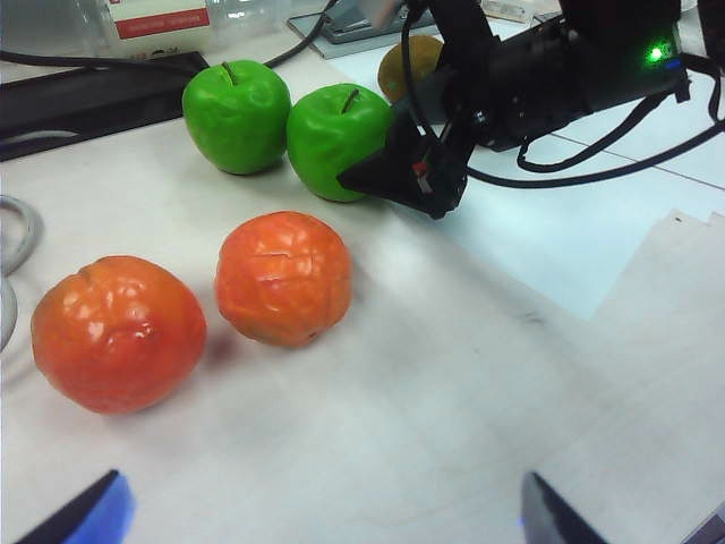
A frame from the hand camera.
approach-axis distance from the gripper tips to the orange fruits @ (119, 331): 0.12 meters.
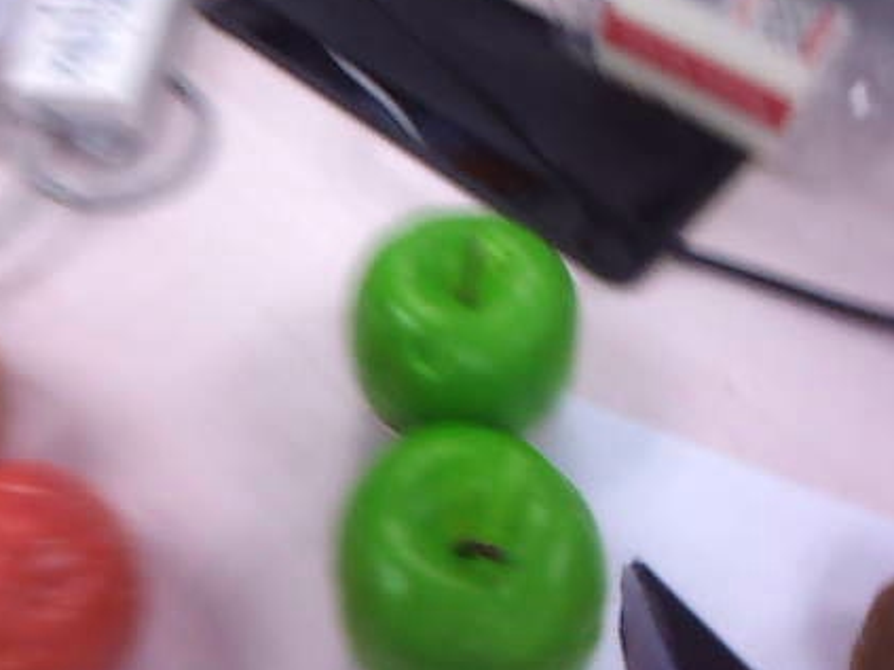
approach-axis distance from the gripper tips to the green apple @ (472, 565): 0.10 meters.
